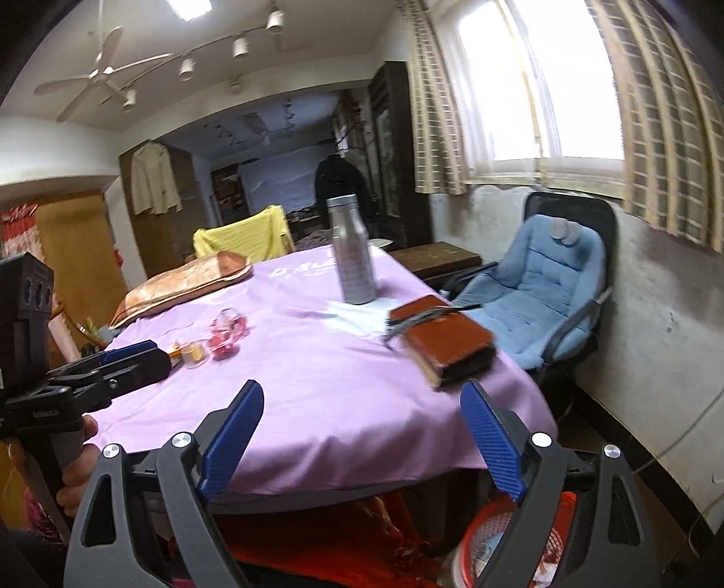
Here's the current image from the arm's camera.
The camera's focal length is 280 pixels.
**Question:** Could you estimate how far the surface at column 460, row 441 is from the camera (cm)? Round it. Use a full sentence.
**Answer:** The depth of the surface at column 460, row 441 is 27 cm.

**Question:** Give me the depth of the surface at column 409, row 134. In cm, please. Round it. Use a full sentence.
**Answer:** From the viewpoint of this photo, the surface at column 409, row 134 is 166 cm away.

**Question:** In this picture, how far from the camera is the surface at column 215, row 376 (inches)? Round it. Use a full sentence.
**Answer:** Measured from the camera, the surface at column 215, row 376 is 15 in away.

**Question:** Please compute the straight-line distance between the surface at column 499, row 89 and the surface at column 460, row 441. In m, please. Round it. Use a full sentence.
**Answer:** The distance separating the surface at column 499, row 89 and the surface at column 460, row 441 is roughly 1.52 m.

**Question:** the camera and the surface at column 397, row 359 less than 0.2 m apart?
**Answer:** No

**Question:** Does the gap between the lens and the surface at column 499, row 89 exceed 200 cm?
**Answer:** No

